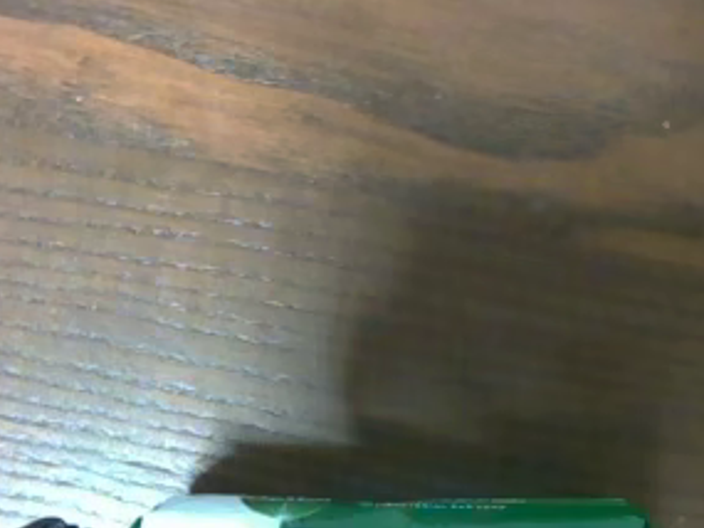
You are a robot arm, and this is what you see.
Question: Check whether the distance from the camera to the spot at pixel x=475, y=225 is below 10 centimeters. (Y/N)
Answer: N

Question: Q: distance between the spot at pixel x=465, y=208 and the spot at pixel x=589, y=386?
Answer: roughly 4.3 centimeters

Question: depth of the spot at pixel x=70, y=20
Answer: roughly 17.1 centimeters

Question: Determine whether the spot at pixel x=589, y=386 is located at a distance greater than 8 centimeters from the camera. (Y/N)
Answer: Y

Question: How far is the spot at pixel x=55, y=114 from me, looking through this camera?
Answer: roughly 17.0 centimeters

